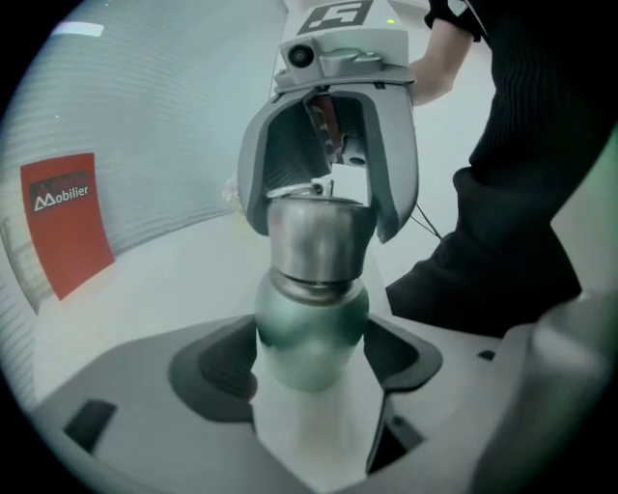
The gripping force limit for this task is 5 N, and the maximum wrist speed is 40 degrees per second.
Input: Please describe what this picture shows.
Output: A gripper's jaws are positioned around a green and silver metallic container on a white surface, with another gripper-like device above it, a red sign to the left and a person in dark clothing to the right.
Input: does the spot at pixel (x=429, y=136) sit closer to the lens than the spot at pixel (x=278, y=334) does
True or false?
Output: False.
Input: Would you say the spot at pixel (x=291, y=242) is behind the spot at pixel (x=248, y=233), depth-wise, from the camera's view? True or false?
Output: False.
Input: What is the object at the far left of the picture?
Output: A red sign with white lettering
Input: Which object has the greater depth, the point at pixel (x=311, y=333) or the spot at pixel (x=197, y=292)?
Output: The spot at pixel (x=197, y=292).
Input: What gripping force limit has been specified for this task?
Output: 5 N
